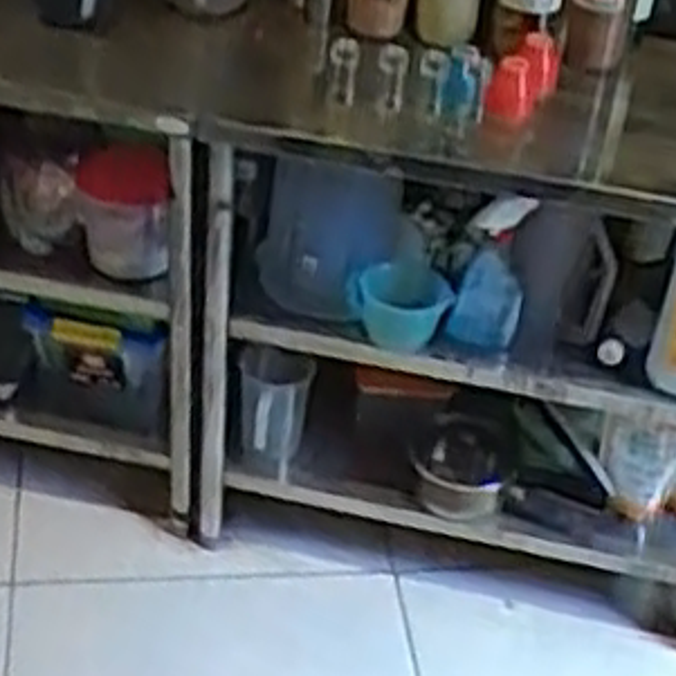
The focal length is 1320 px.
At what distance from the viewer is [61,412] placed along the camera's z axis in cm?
198.4

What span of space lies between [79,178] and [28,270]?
0.563 ft

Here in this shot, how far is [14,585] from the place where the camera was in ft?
6.437

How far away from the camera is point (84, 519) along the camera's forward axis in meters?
2.083

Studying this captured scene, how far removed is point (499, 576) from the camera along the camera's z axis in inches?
78.57

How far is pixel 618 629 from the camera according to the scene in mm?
1955

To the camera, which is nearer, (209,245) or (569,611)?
(209,245)

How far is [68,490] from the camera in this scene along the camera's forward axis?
2051 millimetres

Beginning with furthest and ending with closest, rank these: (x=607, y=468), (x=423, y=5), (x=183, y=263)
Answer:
(x=607, y=468)
(x=183, y=263)
(x=423, y=5)

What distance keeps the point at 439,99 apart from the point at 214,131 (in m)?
0.267

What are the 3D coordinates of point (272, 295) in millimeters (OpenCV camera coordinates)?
(-89, -58, 1805)

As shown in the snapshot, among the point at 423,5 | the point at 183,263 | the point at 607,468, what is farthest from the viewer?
the point at 607,468

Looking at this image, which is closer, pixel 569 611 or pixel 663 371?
pixel 663 371

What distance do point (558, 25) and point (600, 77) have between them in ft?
0.286

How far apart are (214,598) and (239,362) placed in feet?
1.309

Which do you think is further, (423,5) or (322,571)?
(322,571)

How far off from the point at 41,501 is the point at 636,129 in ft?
3.604

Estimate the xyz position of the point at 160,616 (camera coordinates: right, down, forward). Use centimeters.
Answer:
(-27.2, 42.7, 199.1)

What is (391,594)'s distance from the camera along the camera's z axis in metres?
1.983

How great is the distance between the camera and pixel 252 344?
6.261ft

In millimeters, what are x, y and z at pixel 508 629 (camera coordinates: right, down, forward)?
(255, 436, 1957)

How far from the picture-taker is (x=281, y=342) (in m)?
1.811

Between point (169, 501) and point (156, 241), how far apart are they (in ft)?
1.553
